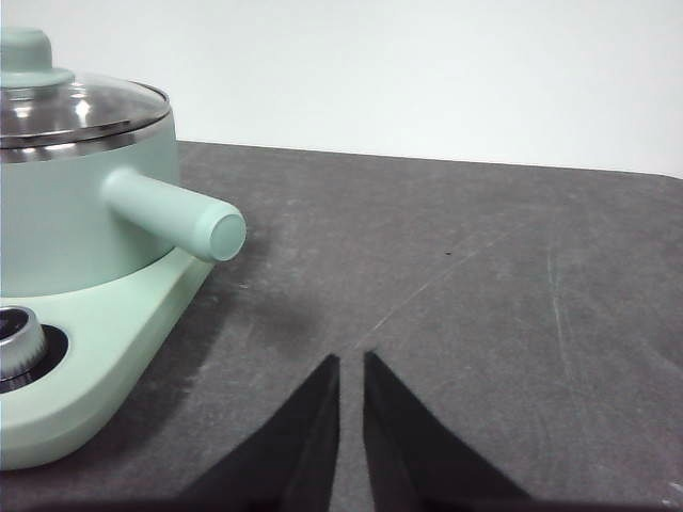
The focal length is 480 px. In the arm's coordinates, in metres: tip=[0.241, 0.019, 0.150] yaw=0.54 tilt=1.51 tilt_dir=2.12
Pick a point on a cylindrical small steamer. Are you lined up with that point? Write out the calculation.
Cylindrical small steamer: pixel (86, 224)
Going straight down, the gripper lands: below the picture
Gap right in the picture ≈ -0.147 m
Gap up in the picture ≈ 0.151 m
Picture right, in the arm's axes = (cos(yaw), sin(yaw)) = (cos(0.54), sin(0.54)) = (0.858, 0.514)
Picture up, in the arm's axes = (-sin(yaw), cos(yaw)) = (-0.514, 0.858)
Move = gap right * picture right + gap up * picture up = -0.147 * (0.858, 0.514) + 0.151 * (-0.514, 0.858) = (-0.204, 0.054) m
Target = tip + move = (0.241, 0.019) + (-0.204, 0.054) = (0.037, 0.073) m
Distance to move = sqrt((-0.204)^2 + 0.054^2) = 0.211 m
Lined up (within 0.02 m)? 0.211 >= 0.02, so no
